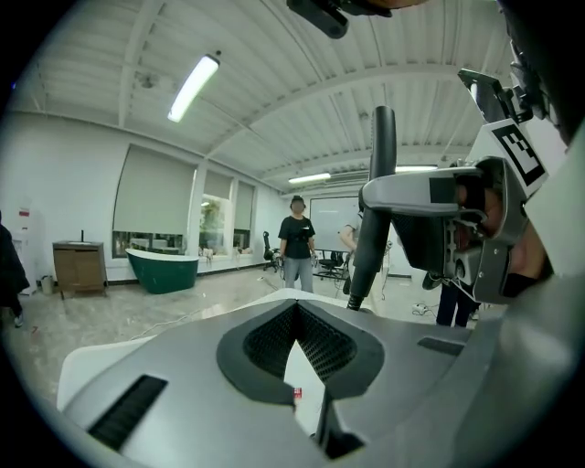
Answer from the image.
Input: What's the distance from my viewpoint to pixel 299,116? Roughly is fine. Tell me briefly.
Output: Approximately 177 cm.
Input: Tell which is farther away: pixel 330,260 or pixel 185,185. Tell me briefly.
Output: Pixel 330,260 is the more distant one.
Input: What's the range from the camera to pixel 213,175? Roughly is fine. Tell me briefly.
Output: It's roughly 291 cm from the lens.
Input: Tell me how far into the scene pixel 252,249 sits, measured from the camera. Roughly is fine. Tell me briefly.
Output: It's about 400 cm away.
